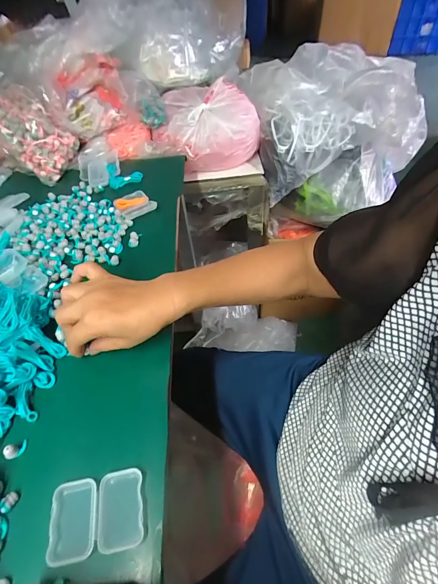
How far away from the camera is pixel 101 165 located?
0.61 meters

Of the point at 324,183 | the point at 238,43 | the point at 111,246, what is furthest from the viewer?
the point at 238,43

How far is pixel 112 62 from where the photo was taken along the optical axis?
652 millimetres

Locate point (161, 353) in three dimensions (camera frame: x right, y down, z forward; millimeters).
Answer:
(-67, 71, 366)

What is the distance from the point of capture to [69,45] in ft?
1.96

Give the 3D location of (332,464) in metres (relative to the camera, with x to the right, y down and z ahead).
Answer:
(0.112, 0.171, 0.313)

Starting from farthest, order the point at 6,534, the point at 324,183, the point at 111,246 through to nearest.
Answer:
the point at 324,183, the point at 111,246, the point at 6,534

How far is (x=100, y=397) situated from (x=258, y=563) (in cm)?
27.2

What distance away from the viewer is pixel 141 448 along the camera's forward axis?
317 millimetres

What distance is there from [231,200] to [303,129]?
0.23 m

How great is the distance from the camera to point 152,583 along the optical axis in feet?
0.79

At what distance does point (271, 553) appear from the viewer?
378 mm

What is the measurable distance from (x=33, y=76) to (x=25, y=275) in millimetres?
407

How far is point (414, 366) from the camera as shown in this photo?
0.811ft

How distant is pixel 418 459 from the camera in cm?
22.2

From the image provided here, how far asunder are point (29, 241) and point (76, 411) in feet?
0.90

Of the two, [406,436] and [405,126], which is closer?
[406,436]

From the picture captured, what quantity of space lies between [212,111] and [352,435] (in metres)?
0.67

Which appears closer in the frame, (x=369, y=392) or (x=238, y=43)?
(x=369, y=392)

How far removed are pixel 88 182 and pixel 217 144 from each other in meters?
0.28

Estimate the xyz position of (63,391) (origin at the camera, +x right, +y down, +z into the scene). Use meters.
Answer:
(-0.170, 0.109, 0.346)

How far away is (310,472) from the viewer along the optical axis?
0.33 m

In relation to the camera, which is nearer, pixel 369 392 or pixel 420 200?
pixel 420 200
